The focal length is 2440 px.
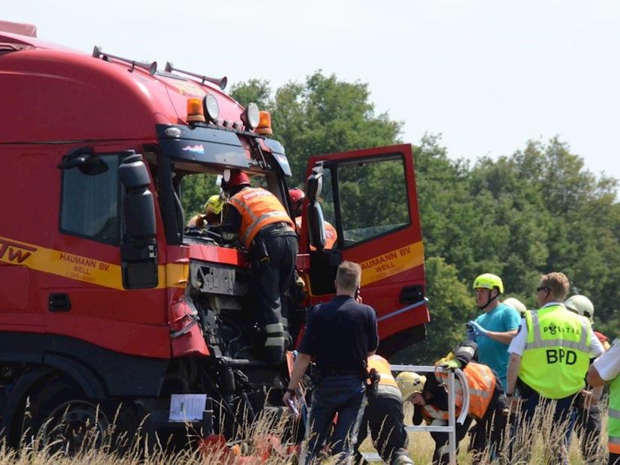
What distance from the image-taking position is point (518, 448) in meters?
18.5

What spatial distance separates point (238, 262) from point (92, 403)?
1.70 meters

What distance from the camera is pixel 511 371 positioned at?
18072 mm

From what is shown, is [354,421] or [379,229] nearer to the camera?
[354,421]

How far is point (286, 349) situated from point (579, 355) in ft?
7.67

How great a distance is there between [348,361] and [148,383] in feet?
7.34

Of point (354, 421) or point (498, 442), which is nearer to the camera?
point (354, 421)

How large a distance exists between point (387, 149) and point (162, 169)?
9.88ft

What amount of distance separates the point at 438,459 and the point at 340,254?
268 centimetres

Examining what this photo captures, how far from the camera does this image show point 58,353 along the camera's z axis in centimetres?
1796

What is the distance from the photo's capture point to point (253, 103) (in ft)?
67.4

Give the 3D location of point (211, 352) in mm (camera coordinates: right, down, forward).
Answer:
(-724, 887, 17977)

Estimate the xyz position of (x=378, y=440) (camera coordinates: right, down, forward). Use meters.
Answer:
(0.49, 1.49, 17.44)

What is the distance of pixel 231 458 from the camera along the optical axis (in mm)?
17274

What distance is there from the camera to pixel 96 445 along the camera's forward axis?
58.3 feet

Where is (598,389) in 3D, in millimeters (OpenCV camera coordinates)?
(2156, 1173, 18226)

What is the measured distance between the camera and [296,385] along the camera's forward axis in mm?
16159

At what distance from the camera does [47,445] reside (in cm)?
1668

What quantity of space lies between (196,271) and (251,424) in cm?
125

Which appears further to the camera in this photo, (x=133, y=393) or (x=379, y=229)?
(x=379, y=229)

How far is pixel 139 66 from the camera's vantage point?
62.7 feet
